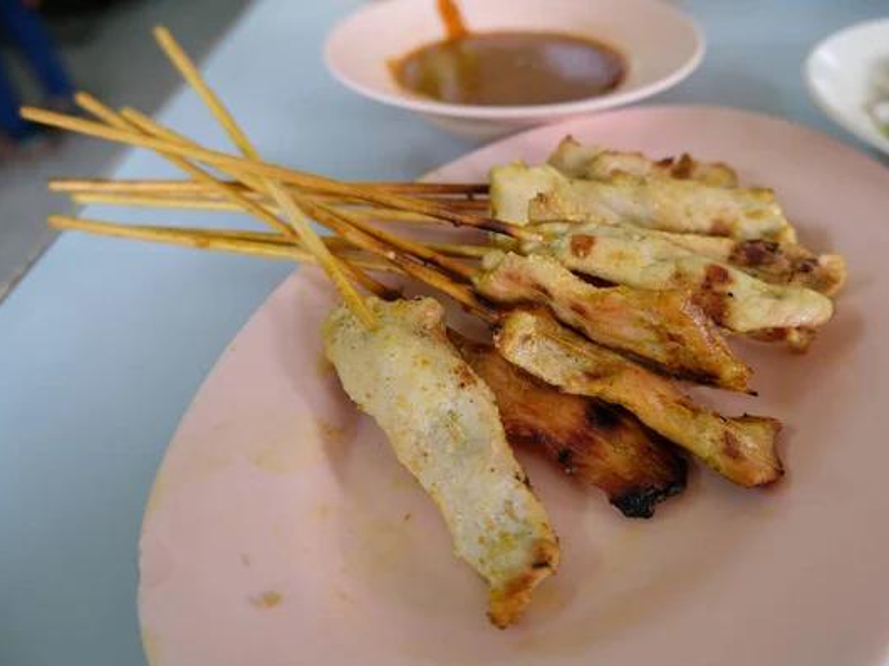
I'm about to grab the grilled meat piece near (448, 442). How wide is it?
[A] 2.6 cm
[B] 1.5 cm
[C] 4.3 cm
A
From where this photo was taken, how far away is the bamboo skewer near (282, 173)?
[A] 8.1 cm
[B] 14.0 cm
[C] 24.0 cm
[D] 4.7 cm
C
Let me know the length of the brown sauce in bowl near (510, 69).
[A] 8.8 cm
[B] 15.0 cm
A
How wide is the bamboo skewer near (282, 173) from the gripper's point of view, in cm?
0.3 cm
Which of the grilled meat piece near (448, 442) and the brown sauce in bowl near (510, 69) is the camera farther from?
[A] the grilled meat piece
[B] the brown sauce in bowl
B
